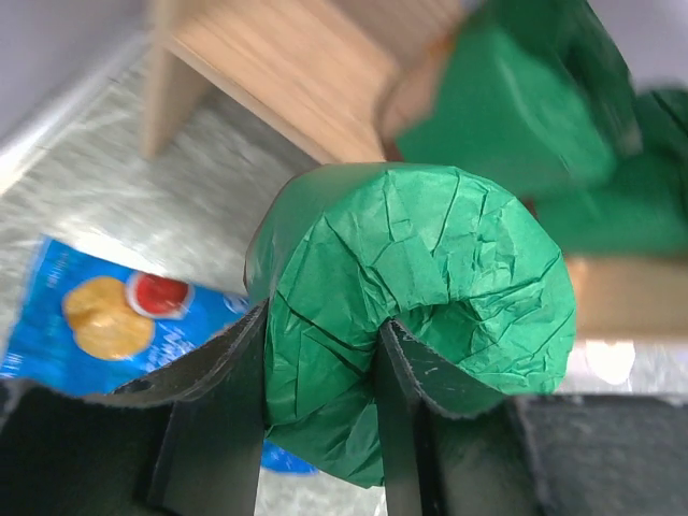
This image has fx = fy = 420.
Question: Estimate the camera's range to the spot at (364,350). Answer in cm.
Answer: 12.2 centimeters, roughly.

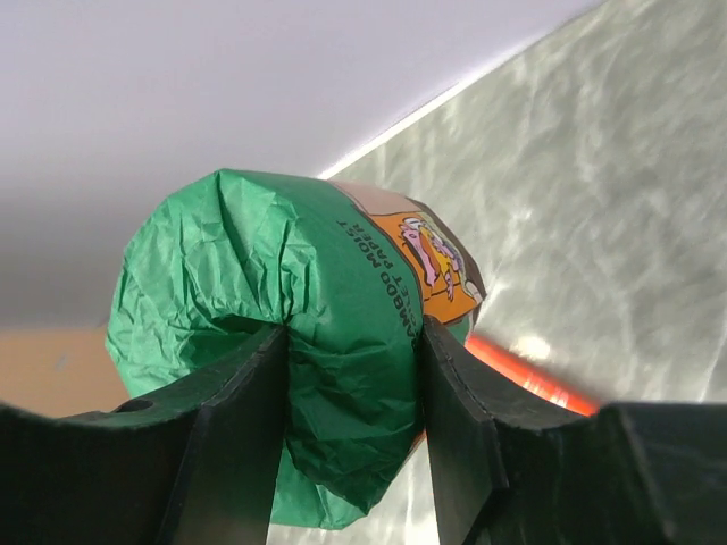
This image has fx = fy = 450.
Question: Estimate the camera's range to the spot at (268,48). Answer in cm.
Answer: 33.5 centimeters, roughly.

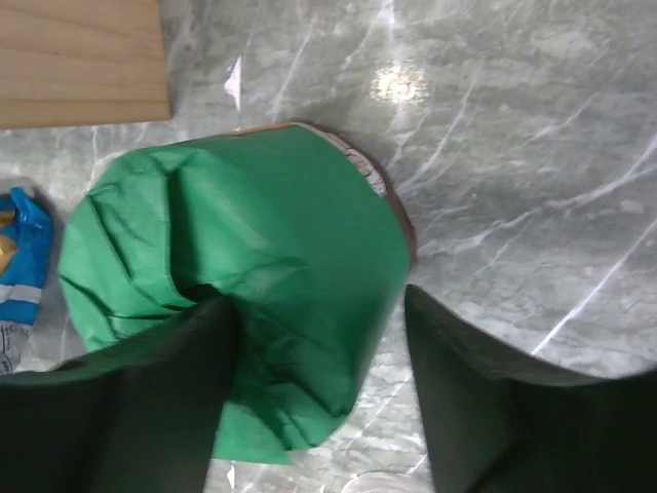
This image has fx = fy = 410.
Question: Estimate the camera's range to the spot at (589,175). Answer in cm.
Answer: 17.8 centimeters, roughly.

